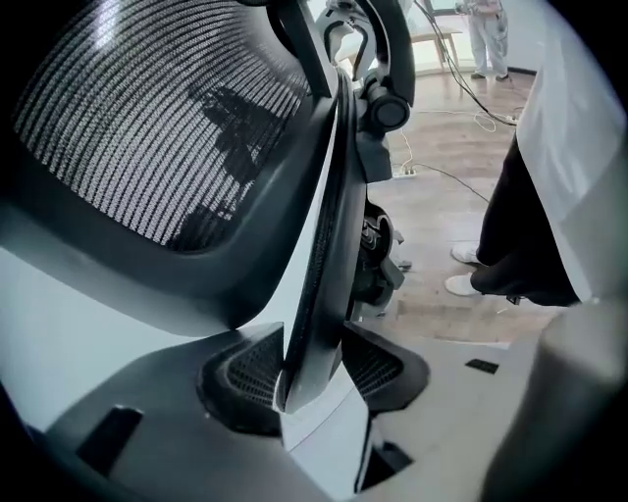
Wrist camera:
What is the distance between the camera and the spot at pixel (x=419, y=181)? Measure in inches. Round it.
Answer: Close to 41 inches.
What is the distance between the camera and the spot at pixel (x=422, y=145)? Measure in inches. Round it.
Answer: Close to 42 inches.
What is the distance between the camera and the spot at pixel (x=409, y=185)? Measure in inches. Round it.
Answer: Close to 43 inches.
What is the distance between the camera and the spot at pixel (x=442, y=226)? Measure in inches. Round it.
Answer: Close to 34 inches.
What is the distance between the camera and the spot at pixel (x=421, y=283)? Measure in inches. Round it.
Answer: Close to 34 inches.
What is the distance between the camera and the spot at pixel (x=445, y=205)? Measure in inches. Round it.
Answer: Close to 34 inches.
